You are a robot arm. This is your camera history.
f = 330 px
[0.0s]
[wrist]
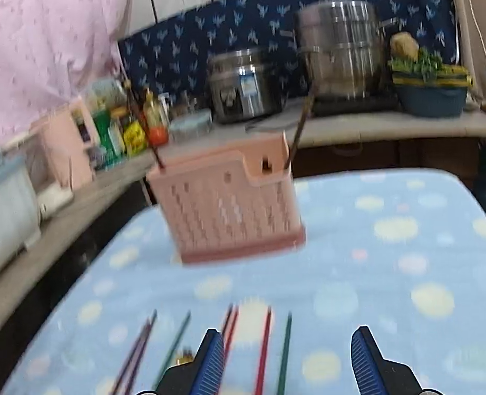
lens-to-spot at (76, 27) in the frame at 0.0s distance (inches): 42.8
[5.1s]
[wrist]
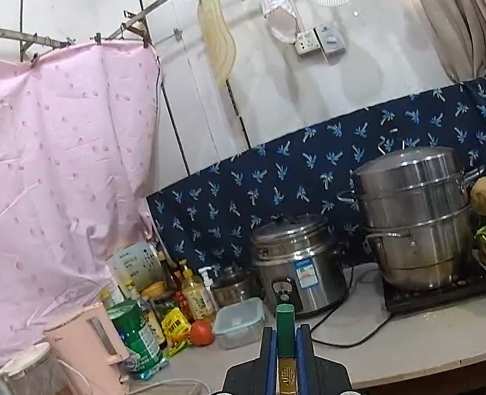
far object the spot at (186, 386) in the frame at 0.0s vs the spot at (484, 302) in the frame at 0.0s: spot at (484, 302) in the frame at 0.0s
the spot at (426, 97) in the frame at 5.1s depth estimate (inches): 36.2
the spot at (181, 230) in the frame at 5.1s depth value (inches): 51.7
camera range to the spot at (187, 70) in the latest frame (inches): 51.8
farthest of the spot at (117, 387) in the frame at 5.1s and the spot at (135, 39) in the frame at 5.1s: spot at (135, 39) in the frame at 5.1s
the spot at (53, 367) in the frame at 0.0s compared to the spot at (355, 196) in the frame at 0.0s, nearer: spot at (53, 367) in the frame at 0.0s
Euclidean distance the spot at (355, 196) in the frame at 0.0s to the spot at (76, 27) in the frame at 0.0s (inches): 49.7
